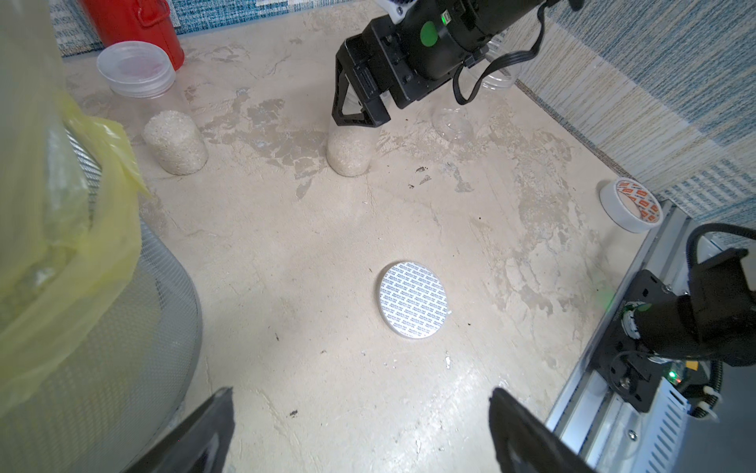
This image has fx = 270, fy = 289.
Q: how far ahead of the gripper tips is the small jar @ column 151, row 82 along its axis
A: Something like 23.3 centimetres.
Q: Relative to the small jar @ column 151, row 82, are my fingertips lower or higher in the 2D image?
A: In the 2D image, the fingertips appear lower than the small jar @ column 151, row 82.
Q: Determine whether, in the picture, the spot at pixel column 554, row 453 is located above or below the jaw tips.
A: In the picture, the spot at pixel column 554, row 453 is below the jaw tips.
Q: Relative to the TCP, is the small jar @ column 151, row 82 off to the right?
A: nope
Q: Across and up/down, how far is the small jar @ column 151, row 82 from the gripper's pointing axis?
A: Move the gripper 21.2 centimetres to the left and 9.1 centimetres up.
